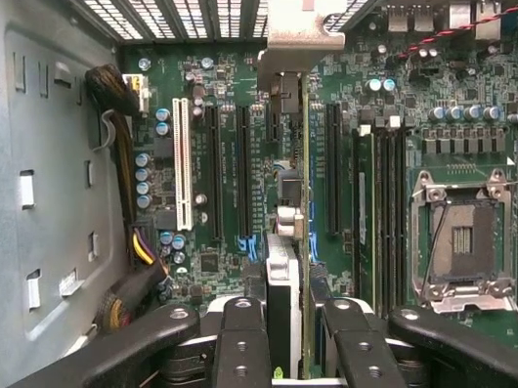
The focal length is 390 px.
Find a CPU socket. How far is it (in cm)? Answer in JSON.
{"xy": [464, 242], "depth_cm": 27.8}
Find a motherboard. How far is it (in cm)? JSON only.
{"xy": [440, 106], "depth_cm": 27.4}
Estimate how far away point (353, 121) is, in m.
0.270
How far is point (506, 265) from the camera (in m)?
0.282
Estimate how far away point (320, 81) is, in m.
0.267
